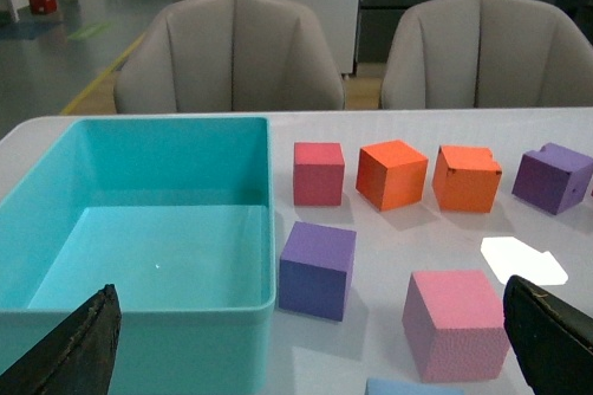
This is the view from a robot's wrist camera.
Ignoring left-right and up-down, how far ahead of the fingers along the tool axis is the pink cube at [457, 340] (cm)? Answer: Roughly 15.7 centimeters.
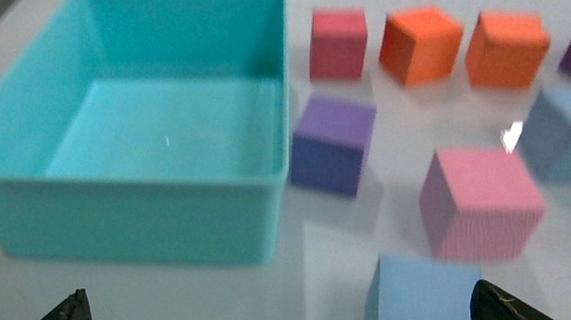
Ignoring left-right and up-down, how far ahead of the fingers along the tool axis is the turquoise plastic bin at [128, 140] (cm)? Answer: Roughly 36.3 centimeters.
